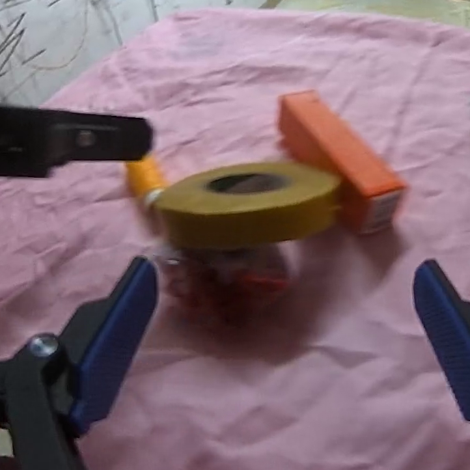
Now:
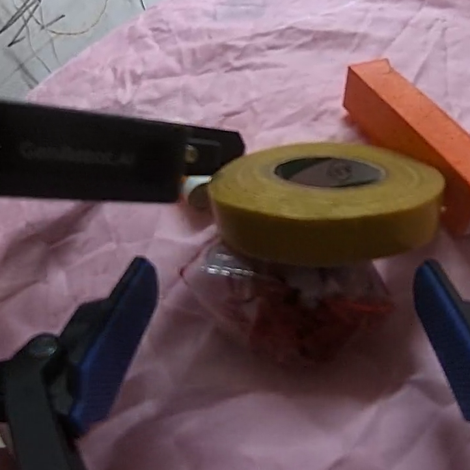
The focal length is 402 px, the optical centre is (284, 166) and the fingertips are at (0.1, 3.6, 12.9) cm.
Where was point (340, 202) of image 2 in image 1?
[240, 202]
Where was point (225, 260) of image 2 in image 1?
[170, 252]
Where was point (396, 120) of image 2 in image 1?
[312, 141]
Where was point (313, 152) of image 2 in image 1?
[246, 169]
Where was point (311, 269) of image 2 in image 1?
[220, 252]
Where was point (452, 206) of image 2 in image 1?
[347, 208]
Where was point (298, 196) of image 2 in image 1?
[213, 199]
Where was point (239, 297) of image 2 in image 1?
[177, 278]
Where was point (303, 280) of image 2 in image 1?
[218, 262]
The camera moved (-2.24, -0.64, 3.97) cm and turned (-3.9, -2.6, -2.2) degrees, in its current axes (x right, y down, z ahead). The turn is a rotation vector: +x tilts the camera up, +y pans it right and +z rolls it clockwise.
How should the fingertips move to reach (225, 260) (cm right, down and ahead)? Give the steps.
In image 1: (170, 252)
Lens distortion: small
Corrected for the turn = (170, 252) rotated by (3.9, 2.6, 2.2) degrees = (188, 219)
Shift in y = 219 - 260 = -41 px
Pixels from centre = 219 - 166 = 53 px
Depth = (focal length * move down - pixels from centre * move ahead) / shift = (402 * (-0.64) - 53 * 3.97) / (-41) = (-257.28 - 210.41) / (-41) = -467.69 / (-41) = 11.4 cm
Right of the camera = (x - centre x) * depth / focal length = (225 - 284) * 11.4 / 402 = -1.7 cm
Down from the camera = (y - centre y) * depth / focal length = (260 - 166) * 11.4 / 402 = 2.7 cm
From the fingertips = (right, down, depth) - fingertips = (-1.7, 2.7, 11.4) - (0.1, 3.6, 12.9) = (-1.8, -0.9, -1.5) cm
Between the fingers? maybe
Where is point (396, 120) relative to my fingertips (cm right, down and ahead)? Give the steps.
In image 1: (312, 141)
Lens distortion: small
Corrected for the turn = (312, 141) rotated by (3.9, 2.6, 2.2) degrees = (332, 115)
Shift in x = 332 - 396 = -64 px
Pixels from centre = 332 - 284 = 48 px
Depth = (focal length * move right - pixels from centre * move ahead) / shift = (402 * (-2.24) - 48 * 3.97) / (-64) = (-900.48 - 190.56) / (-64) = -1091.04 / (-64) = 17.0 cm
Right of the camera ~ 4.9 cm
Down from the camera ~ -2.0 cm
From the fingertips = (right, down, depth) - fingertips = (4.9, -2.0, 17.0) - (0.1, 3.6, 12.9) = (4.8, -5.6, 4.1) cm
Between the fingers? no
